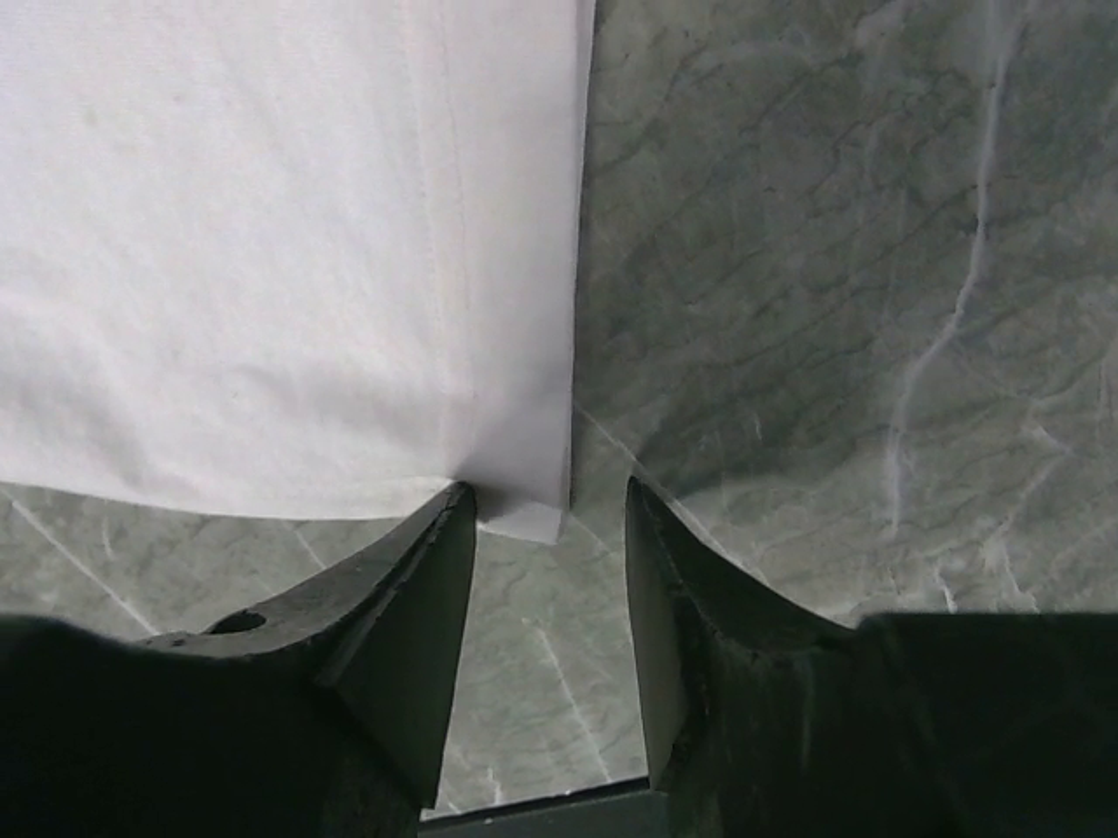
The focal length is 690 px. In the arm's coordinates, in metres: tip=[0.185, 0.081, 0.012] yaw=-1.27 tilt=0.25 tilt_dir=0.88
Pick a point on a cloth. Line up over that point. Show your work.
Cloth: at (289, 217)
Going straight down, the gripper lands at: (551, 485)
Error right in the picture ~ -0.045 m
Error up in the picture ~ 0.060 m
Picture right, in the arm's axes = (cos(yaw), sin(yaw)) = (cos(-1.27), sin(-1.27)) = (0.296, -0.955)
Picture up, in the arm's axes = (-sin(yaw), cos(yaw)) = (0.955, 0.296)
Move = error right * picture right + error up * picture up = -0.045 * (0.296, -0.955) + 0.060 * (0.955, 0.296) = (0.044, 0.061) m
Target = tip + move = (0.185, 0.081) + (0.044, 0.061) = (0.229, 0.142) m
Distance to move = sqrt(0.044**2 + 0.061**2) = 0.075 m
Already lined up (within 0.02 m)? 0.075 >= 0.02, so no
